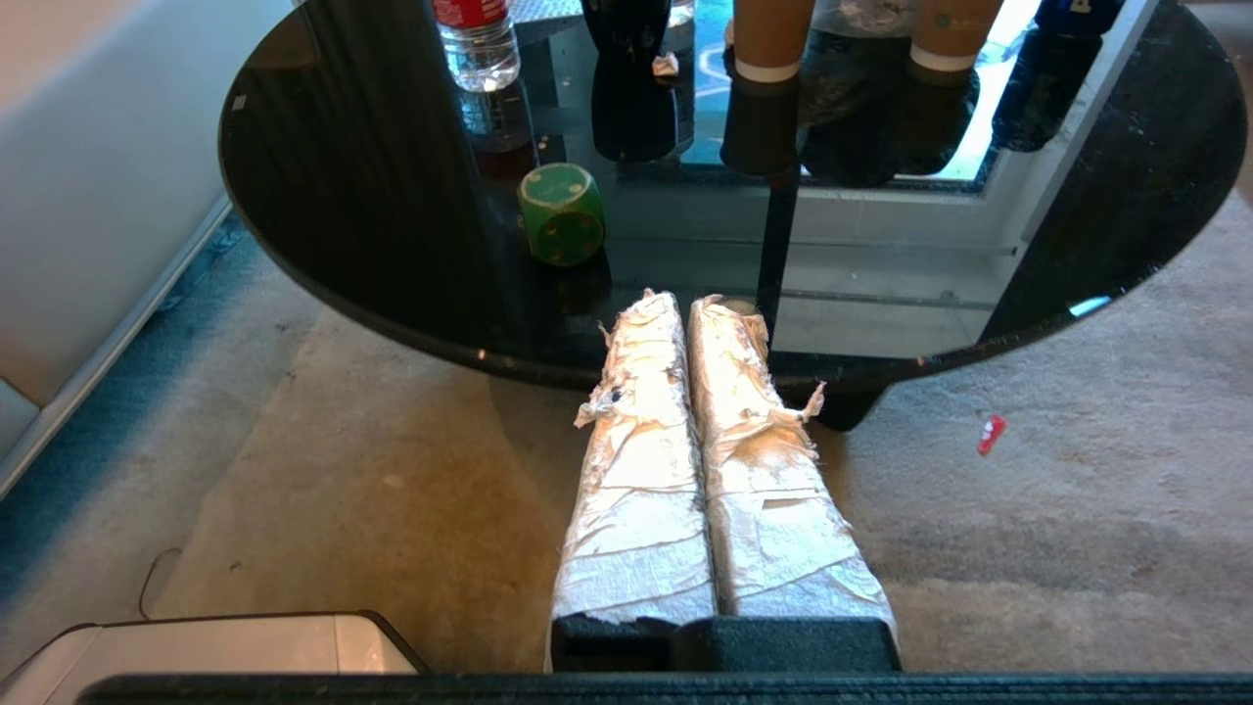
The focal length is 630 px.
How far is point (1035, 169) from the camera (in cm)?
48.0
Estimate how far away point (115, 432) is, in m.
0.92
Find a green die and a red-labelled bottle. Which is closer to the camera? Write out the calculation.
Green die: pixel (560, 214), depth ~ 39.9 cm
Red-labelled bottle: pixel (476, 40), depth ~ 55.4 cm
Comparison: 39.9 < 55.4
Closer: green die
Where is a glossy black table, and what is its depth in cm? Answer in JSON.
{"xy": [1125, 196], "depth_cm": 45.0}
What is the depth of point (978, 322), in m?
0.39
